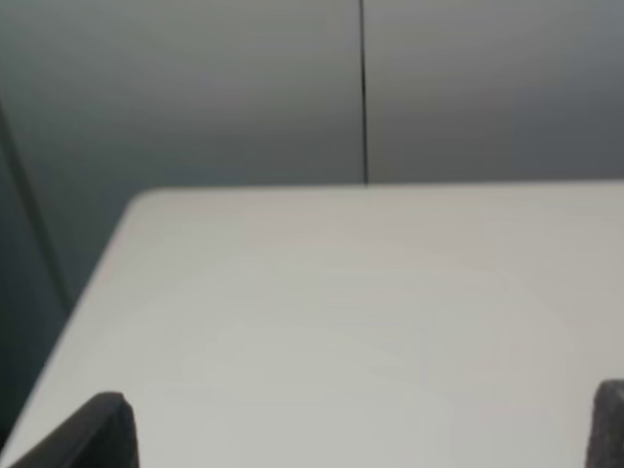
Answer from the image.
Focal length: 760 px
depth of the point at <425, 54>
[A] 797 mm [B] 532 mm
[A]
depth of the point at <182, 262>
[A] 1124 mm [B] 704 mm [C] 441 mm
[B]
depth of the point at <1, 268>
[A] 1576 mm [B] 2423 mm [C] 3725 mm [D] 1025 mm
[D]
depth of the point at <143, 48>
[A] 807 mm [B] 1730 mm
[A]
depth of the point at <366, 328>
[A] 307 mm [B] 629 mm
[B]
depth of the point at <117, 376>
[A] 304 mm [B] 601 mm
[B]
